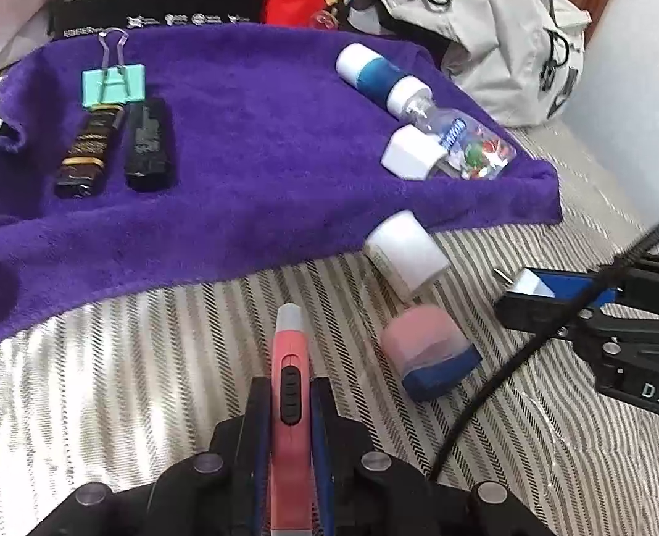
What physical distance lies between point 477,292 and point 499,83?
248 millimetres

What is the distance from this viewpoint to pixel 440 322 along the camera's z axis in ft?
0.497

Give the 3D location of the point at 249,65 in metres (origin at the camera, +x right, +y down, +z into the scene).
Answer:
(-0.060, -0.163, 0.269)

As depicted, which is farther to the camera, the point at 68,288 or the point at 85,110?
the point at 85,110

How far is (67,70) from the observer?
19.6cm

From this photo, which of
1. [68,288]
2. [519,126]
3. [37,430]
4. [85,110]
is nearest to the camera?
[37,430]

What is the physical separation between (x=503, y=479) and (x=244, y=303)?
0.442ft

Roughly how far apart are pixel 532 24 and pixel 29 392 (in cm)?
44.0

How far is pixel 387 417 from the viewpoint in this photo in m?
0.138

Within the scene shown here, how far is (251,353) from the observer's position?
0.456 ft

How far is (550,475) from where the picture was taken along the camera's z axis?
137mm

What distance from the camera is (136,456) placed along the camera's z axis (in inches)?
4.05

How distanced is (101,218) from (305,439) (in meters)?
0.100

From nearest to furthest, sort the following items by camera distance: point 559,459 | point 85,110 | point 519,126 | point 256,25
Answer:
point 559,459 < point 85,110 < point 256,25 < point 519,126

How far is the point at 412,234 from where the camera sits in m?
0.164

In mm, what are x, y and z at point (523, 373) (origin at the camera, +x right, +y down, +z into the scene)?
(99, 51, 169)

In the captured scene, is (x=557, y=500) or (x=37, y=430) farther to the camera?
(x=557, y=500)

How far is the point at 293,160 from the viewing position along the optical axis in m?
0.208

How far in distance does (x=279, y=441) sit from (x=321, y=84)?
26.7cm

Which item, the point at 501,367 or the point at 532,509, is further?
the point at 501,367

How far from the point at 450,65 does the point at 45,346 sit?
0.399 metres

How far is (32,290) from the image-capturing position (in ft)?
0.367

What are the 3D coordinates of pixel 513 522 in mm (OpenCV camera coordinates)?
(38, 49, 56)
